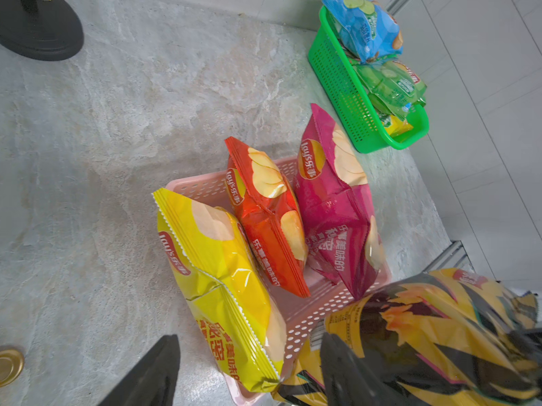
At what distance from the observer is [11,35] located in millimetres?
280

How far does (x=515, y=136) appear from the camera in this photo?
664mm

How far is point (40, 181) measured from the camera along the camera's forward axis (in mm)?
261

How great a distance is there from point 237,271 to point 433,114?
2.846 ft

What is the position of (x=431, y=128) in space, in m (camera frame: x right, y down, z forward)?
(0.511, -0.222, 0.793)

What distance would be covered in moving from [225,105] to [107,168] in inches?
9.48

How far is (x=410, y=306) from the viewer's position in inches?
6.33

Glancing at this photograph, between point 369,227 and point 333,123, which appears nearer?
point 369,227

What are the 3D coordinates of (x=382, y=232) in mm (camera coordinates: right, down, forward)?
(277, 71, 595)

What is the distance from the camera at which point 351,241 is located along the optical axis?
0.879 ft

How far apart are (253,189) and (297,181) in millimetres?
84

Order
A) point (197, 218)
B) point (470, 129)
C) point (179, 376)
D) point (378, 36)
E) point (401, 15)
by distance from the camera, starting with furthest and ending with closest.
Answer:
point (401, 15), point (470, 129), point (378, 36), point (179, 376), point (197, 218)

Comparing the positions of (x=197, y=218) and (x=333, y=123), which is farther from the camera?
(x=333, y=123)

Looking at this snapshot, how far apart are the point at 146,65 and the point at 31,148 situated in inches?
8.53

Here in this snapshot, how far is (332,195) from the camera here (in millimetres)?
276

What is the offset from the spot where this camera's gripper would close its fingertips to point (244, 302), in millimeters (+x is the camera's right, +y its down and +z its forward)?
(-13, 18, 77)

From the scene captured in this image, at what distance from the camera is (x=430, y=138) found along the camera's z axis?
800 millimetres

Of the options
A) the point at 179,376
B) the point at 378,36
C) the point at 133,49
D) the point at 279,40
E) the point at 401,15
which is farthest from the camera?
the point at 401,15

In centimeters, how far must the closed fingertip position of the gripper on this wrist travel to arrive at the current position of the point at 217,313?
9.2

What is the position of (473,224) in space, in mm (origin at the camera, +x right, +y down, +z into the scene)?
(627, 64, 768)

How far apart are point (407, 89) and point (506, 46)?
1.081 ft

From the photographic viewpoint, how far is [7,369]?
189 mm

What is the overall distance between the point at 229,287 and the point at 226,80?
42.7cm

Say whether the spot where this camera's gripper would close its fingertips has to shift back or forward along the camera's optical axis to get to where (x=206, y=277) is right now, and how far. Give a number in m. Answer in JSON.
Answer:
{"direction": "forward", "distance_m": 0.076}

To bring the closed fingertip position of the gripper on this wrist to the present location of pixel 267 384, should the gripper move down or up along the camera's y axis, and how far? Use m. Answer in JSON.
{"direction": "down", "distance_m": 0.076}

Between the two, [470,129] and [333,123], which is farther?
[470,129]

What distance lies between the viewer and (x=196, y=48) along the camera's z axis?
0.454 m
